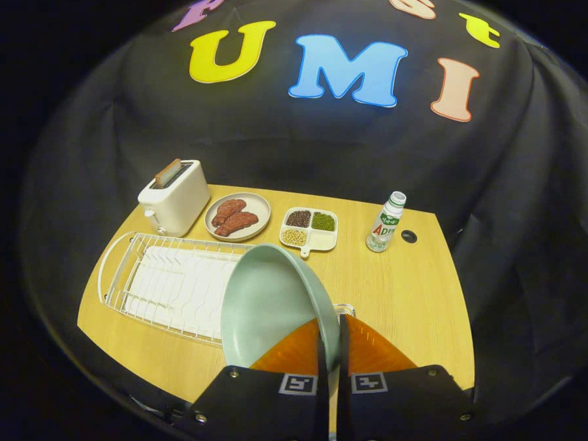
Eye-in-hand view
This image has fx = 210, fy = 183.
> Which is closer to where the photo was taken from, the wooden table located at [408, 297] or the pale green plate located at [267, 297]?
pale green plate
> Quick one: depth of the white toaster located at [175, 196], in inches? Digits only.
19.4
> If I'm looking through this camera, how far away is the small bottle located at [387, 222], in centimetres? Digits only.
43.4
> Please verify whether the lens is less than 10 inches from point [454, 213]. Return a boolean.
False
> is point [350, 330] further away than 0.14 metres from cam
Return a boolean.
False
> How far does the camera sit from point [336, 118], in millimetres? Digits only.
575
